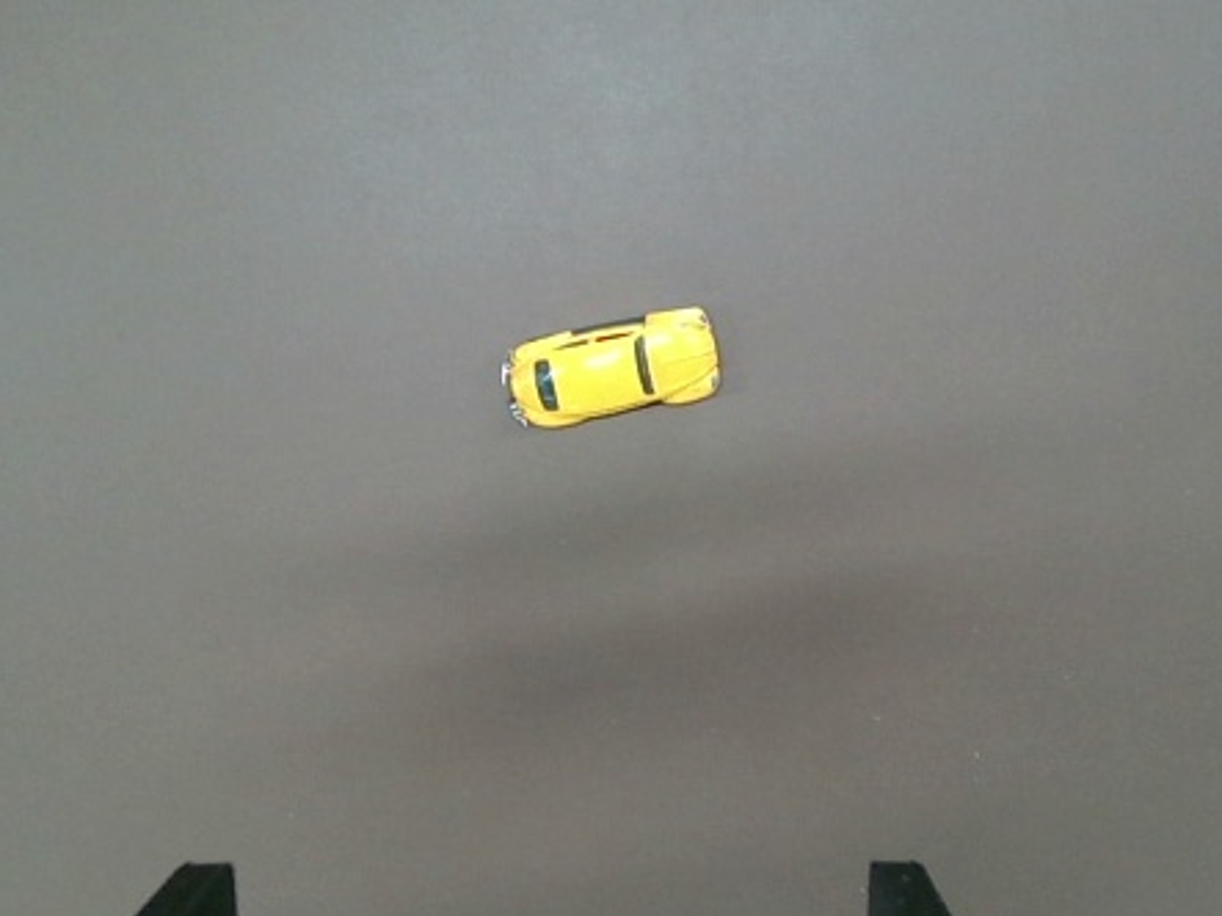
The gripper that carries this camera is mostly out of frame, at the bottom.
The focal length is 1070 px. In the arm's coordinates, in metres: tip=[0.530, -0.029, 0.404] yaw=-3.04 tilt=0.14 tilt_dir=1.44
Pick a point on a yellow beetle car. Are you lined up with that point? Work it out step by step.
Yellow beetle car: pixel (569, 379)
Spot straight below the gripper: (629, 416)
Error right in the picture: about -0.029 m
Error up in the picture: about 0.024 m
Picture right, in the arm's axes = (cos(yaw), sin(yaw)) = (cos(-3.04), sin(-3.04)) = (-0.995, -0.101)
Picture up, in the arm's axes = (-sin(yaw), cos(yaw)) = (0.101, -0.995)
Move = error right * picture right + error up * picture up = -0.029 * (-0.995, -0.101) + 0.024 * (0.101, -0.995) = (0.031, -0.021) m
Goal = tip + move = (0.530, -0.029) + (0.031, -0.021) = (0.561, -0.050) m
Distance to move = sqrt(0.031^2 + (-0.021)^2) = 0.037 m
Lined up (within 0.02 m)? 0.037 >= 0.02, so no
